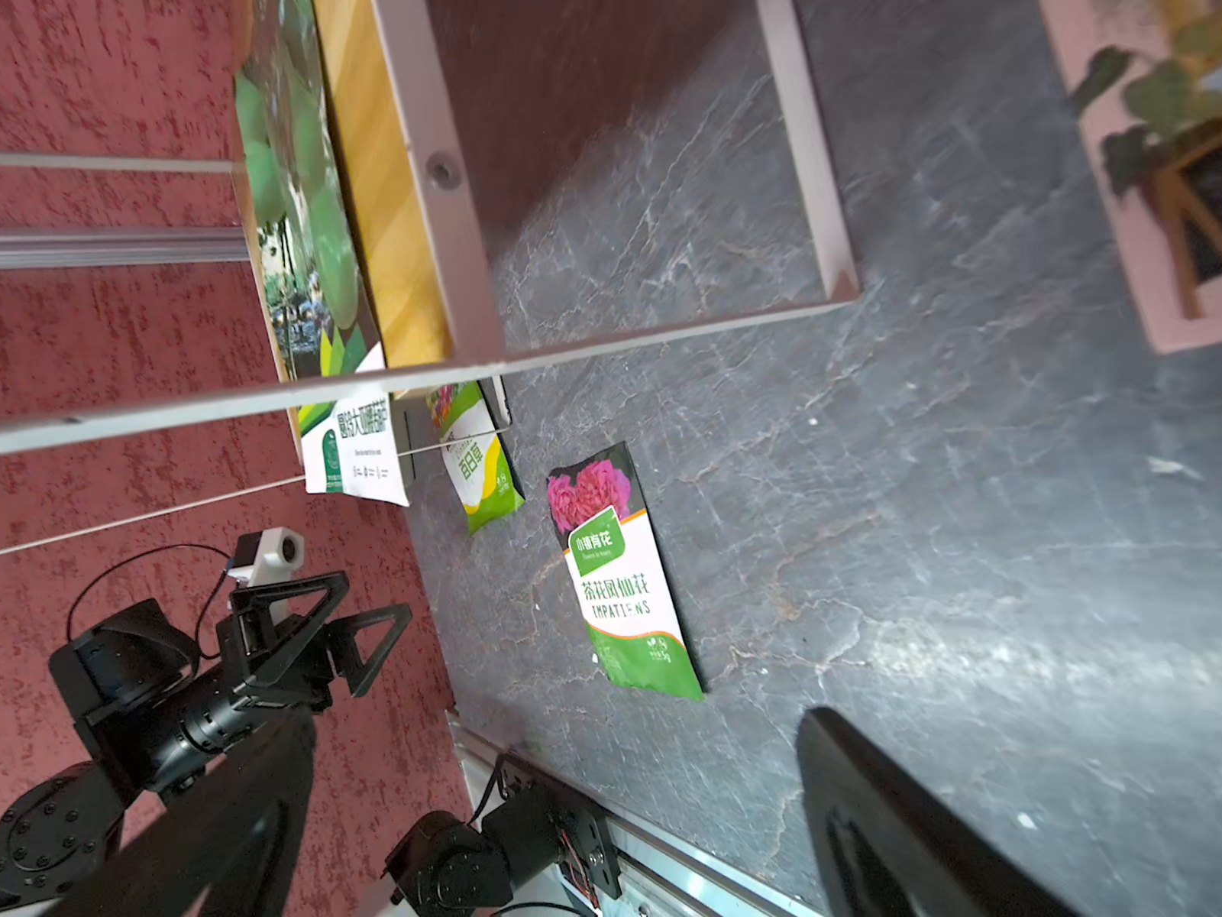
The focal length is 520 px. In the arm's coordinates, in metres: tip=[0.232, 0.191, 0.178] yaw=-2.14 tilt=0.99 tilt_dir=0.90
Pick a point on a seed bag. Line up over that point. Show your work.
Seed bag: pixel (299, 262)
Going straight down, the gripper lands at: (952, 502)
Gap right in the picture ≈ -0.171 m
Gap up in the picture ≈ 0.071 m
Picture right, in the arm's axes = (cos(yaw), sin(yaw)) = (cos(-2.14), sin(-2.14)) = (-0.539, -0.842)
Picture up, in the arm's axes = (-sin(yaw), cos(yaw)) = (0.842, -0.539)
Move = gap right × picture right + gap up × picture up = -0.171 × (-0.539, -0.842) + 0.071 × (0.842, -0.539) = (0.152, 0.106) m
Goal = tip + move = (0.232, 0.191) + (0.152, 0.106) = (0.384, 0.297) m
Length of the move = √(0.152² + 0.106²) = 0.185 m
Lined up before moving (within 0.02 m)? 0.185 ≥ 0.02, so no
